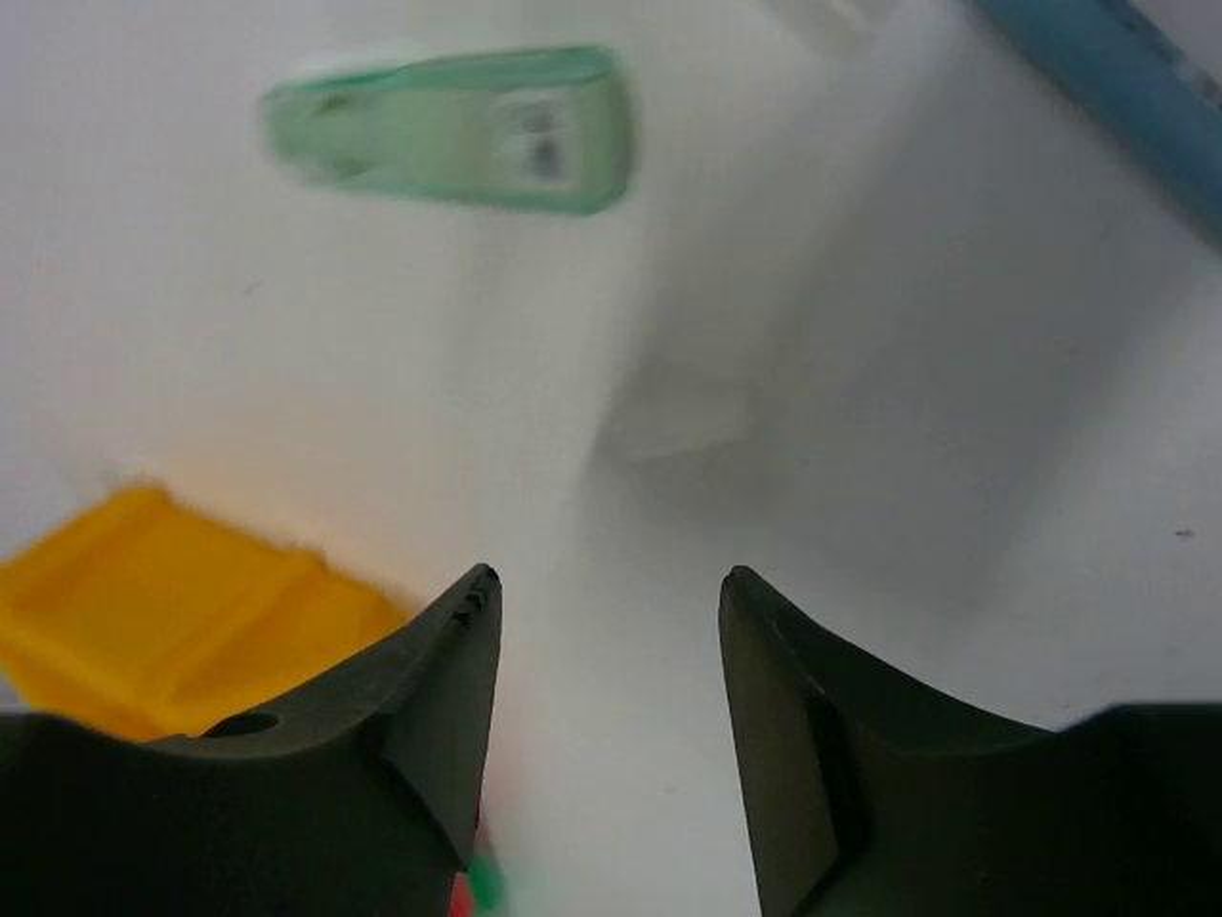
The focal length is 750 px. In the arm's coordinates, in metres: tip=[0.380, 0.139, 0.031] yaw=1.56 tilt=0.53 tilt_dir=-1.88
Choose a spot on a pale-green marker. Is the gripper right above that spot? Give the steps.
Pale-green marker: pixel (520, 128)
Spot straight below the gripper: (695, 465)
Offset right in the picture ≈ -0.032 m
Offset up in the picture ≈ 0.075 m
Picture right, in the arm's axes = (cos(yaw), sin(yaw)) = (cos(1.56), sin(1.56)) = (0.011, 1.000)
Picture up, in the arm's axes = (-sin(yaw), cos(yaw)) = (-1.000, 0.011)
Move = offset right × picture right + offset up × picture up = -0.032 × (0.011, 1.000) + 0.075 × (-1.000, 0.011) = (-0.075, -0.031) m
New position = tip + move = (0.380, 0.139) + (-0.075, -0.031) = (0.305, 0.108) m
Distance to move = √((-0.075)² + (-0.031)²) = 0.081 m
Lined up (within 0.02 m)? 0.081 ≥ 0.02, so no
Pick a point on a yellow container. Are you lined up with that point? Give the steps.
Yellow container: pixel (155, 621)
Spot straight below the gripper: (695, 465)
Offset right in the picture ≈ -0.179 m
Offset up in the picture ≈ -0.101 m
Picture right, in the arm's axes = (cos(yaw), sin(yaw)) = (cos(1.56), sin(1.56)) = (0.011, 1.000)
Picture up, in the arm's axes = (-sin(yaw), cos(yaw)) = (-1.000, 0.011)
Move = offset right × picture right + offset up × picture up = -0.179 × (0.011, 1.000) + (-0.101) × (-1.000, 0.011) = (0.099, -0.180) m
New position = tip + move = (0.380, 0.139) + (0.099, -0.180) = (0.479, -0.041) m
Distance to move = √(0.099² + (-0.180)²) = 0.205 m
Lined up (within 0.02 m)? 0.205 ≥ 0.02, so no
